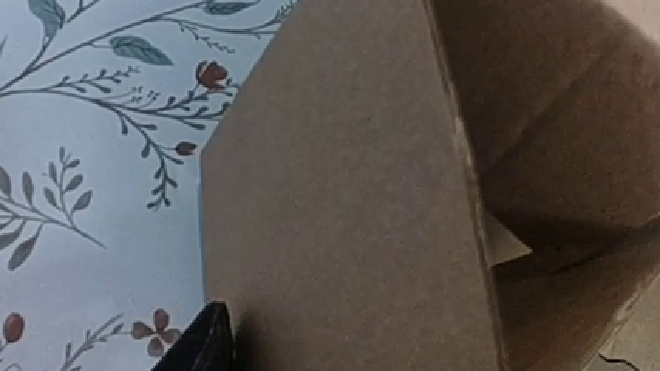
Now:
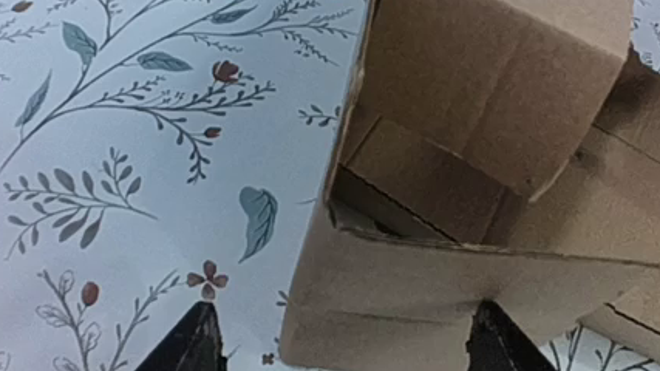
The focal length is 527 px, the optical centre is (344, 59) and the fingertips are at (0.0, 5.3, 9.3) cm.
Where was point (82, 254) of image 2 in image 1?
[10, 276]
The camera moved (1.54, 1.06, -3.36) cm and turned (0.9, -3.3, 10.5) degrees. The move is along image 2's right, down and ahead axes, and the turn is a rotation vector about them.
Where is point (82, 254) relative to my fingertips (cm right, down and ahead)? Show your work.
Match in image 1: (10, 276)
Lens distortion: too large to triangulate
Depth by eye ≈ 14.9 cm
Right of the camera ≈ -8.5 cm
Down from the camera ≈ 6.3 cm
Offset = (right, down, depth) - fingertips = (-8.5, 6.3, 14.9) - (0.0, 5.3, 9.3) = (-8.5, 1.0, 5.6) cm
Would closing now pinch that exact spot? no
